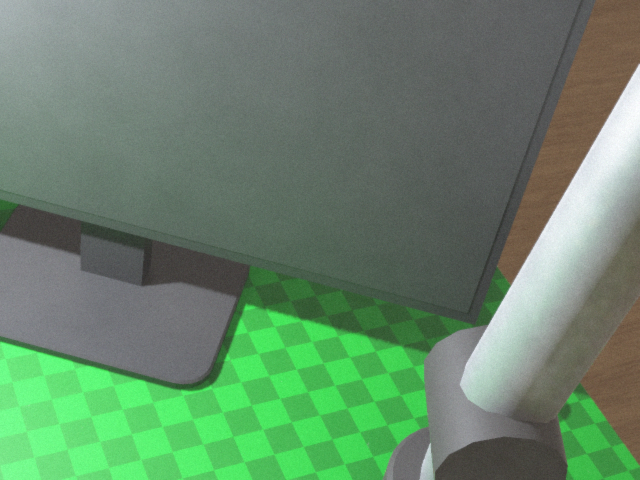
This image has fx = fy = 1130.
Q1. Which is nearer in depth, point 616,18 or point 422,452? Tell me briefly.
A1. That would be point 422,452.

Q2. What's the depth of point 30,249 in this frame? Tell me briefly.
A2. It's about 0.979 m away.

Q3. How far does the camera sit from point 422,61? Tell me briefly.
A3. It's 0.753 m away.

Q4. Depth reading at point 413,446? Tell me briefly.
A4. 0.857 m from the camera.

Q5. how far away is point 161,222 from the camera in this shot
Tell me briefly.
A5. It's 0.900 m away.

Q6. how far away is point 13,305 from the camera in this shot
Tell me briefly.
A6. Estimated at 0.930 m.

